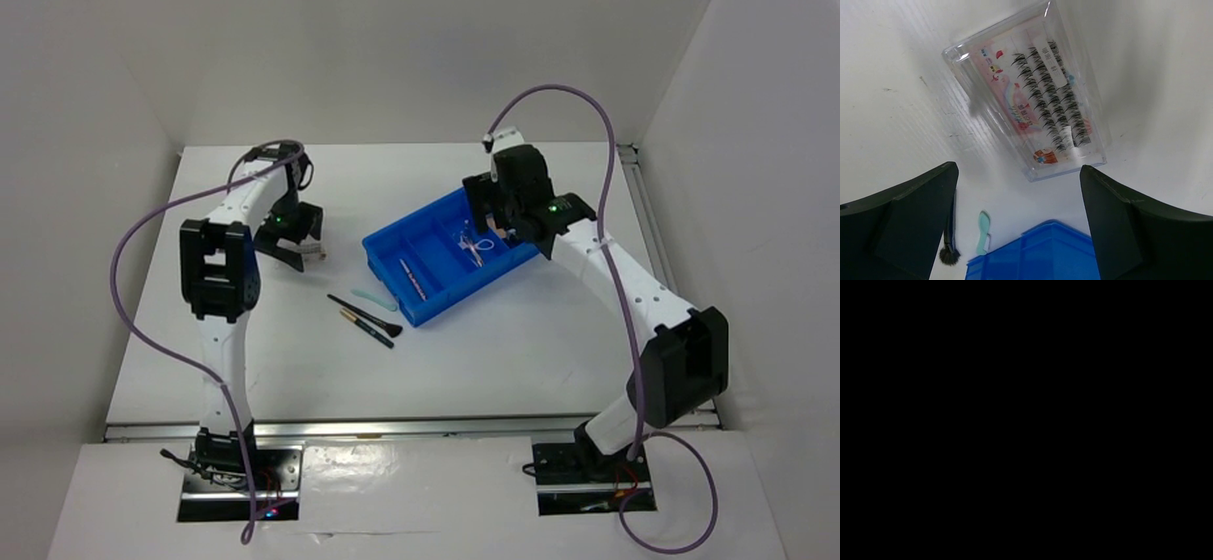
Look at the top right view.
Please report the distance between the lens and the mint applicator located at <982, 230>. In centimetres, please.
approx. 26.9 cm
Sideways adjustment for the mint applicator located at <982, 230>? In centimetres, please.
4.5 cm to the left
